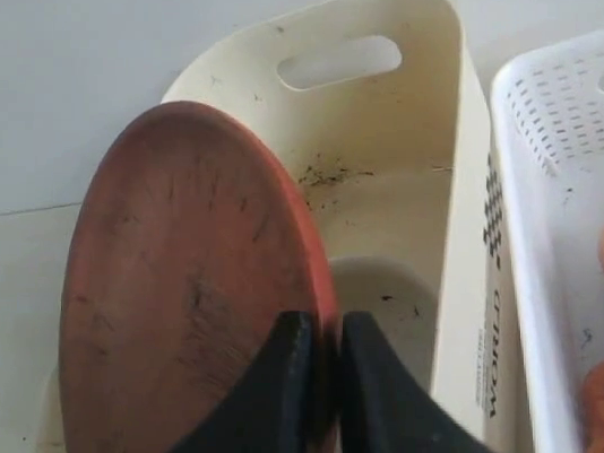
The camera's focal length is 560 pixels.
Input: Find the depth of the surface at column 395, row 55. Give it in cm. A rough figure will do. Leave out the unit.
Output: 30
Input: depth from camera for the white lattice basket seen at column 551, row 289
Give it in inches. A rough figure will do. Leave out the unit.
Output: 10
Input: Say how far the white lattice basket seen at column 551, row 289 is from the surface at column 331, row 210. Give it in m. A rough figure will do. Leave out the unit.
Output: 0.17
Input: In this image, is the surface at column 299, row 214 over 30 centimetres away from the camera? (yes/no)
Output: No
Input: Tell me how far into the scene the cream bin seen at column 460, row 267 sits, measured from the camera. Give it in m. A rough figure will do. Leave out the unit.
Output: 0.20
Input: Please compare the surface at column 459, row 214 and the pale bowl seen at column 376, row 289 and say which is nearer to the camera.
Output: surface at column 459, row 214
